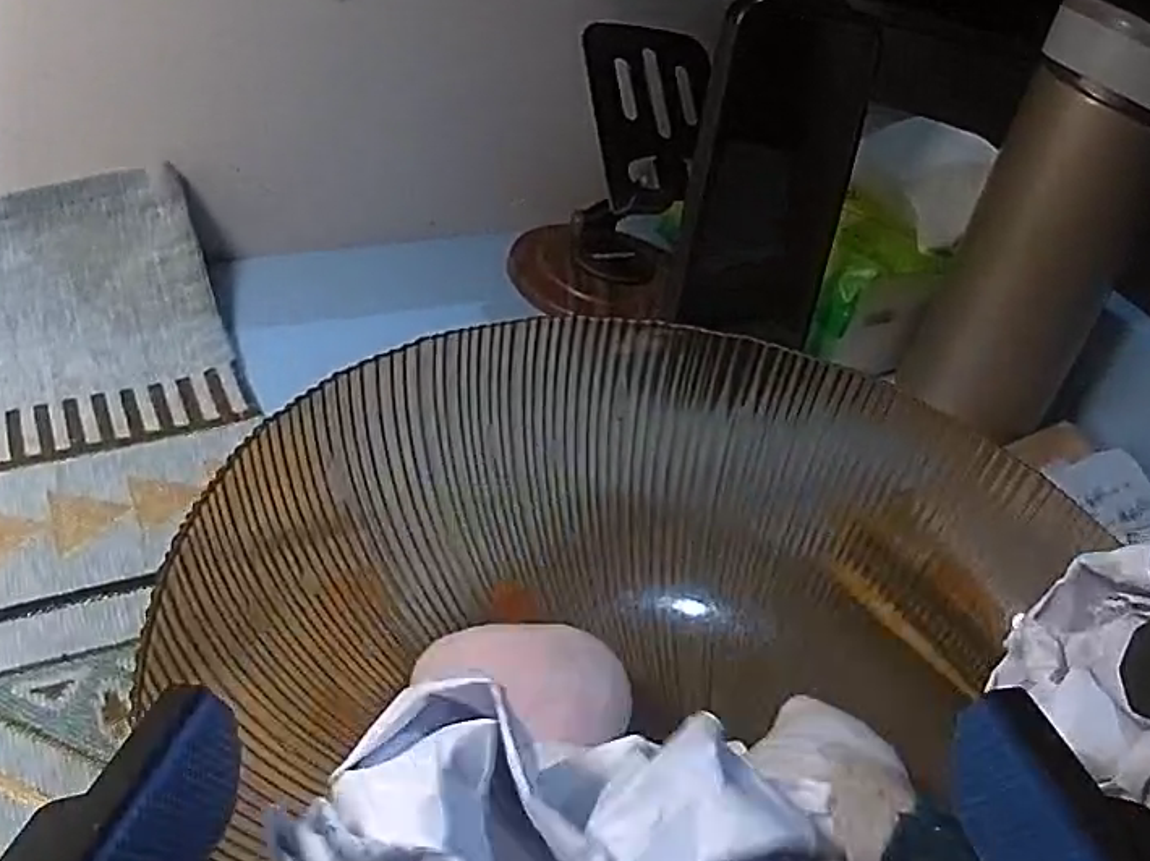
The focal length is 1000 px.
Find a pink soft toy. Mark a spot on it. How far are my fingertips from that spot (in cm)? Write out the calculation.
Where the fingertips would meet: pixel (583, 681), depth ≈ 13.1 cm
Pink soft toy: pixel (535, 674), depth ≈ 23.5 cm
Forward = object depth − fingertip depth = 23.5 − 13.1 = 10.4 cm
Right of the fingertips ≈ -1.2 cm
Down from the fingertips ≈ 2.6 cm
Total distance = √(forward² + right² + down²) = √(10.4² + (-1.2)² + 2.6²) = 10.8 cm
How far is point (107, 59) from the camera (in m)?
0.321
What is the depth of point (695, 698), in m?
0.280
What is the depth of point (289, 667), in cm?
21.0
